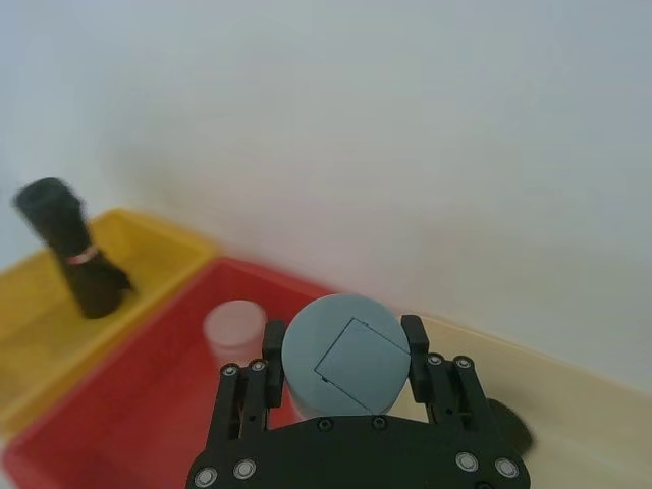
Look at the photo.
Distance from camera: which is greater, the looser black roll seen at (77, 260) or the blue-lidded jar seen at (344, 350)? Looks like the looser black roll.
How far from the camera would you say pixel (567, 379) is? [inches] 12.0 in from the camera.
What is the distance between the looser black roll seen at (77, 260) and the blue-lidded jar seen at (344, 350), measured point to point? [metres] ~0.376 m
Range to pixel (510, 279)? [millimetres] The depth is 294 mm.
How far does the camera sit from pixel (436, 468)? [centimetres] Maybe 8.1 cm.
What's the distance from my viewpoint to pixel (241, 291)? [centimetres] Close to 43.6 cm.
